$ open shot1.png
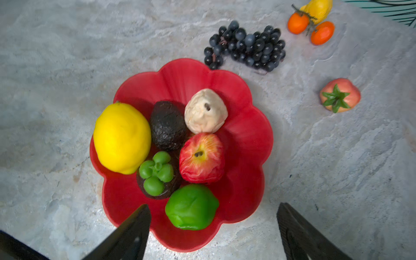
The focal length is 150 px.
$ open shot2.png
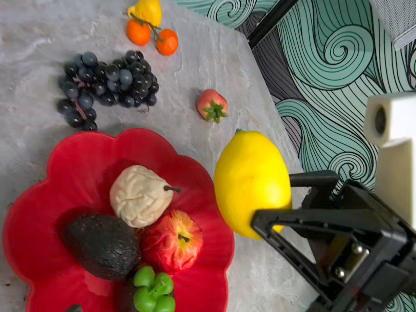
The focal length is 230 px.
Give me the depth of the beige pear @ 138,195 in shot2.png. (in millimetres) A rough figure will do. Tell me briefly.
Close to 247 mm.
